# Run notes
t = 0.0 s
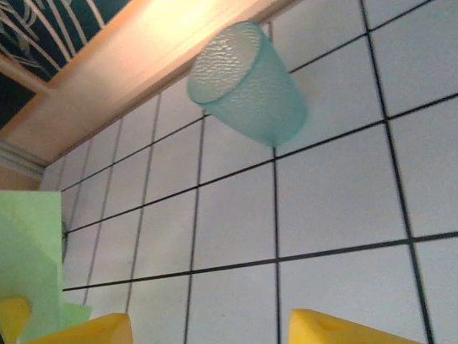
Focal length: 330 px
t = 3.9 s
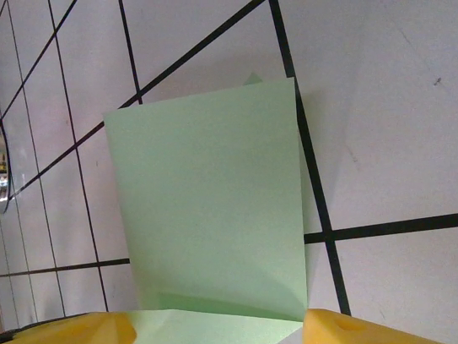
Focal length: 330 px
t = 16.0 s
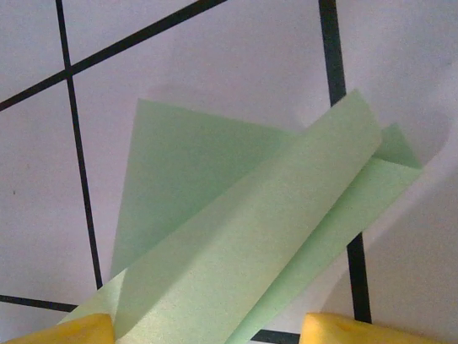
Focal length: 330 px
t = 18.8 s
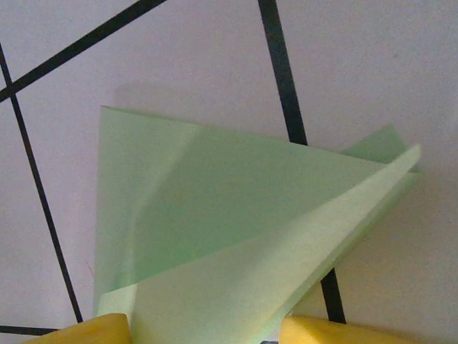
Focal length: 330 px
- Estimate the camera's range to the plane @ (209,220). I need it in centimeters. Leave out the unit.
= 9.3
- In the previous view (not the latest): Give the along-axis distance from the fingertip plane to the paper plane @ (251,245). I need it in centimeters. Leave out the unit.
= 0.6
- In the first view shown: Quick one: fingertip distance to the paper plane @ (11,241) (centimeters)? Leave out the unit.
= 21.5
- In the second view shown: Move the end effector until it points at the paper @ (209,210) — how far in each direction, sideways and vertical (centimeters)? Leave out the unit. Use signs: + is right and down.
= (+0.2, -0.1)
